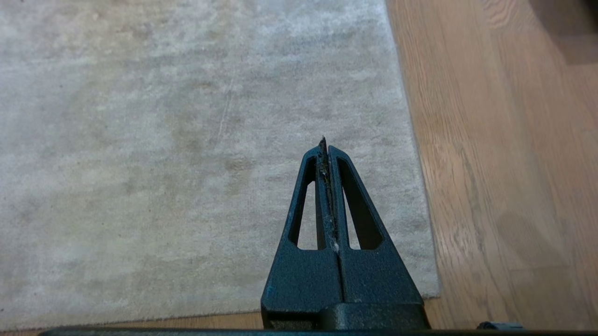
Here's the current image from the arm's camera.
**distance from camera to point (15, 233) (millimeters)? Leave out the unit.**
718

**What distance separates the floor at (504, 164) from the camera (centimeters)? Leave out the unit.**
70.5

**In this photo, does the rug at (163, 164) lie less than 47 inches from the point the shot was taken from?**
Yes

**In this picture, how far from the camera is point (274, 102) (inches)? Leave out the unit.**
30.7

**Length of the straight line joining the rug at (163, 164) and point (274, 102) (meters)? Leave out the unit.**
0.315

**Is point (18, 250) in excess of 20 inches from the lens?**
Yes

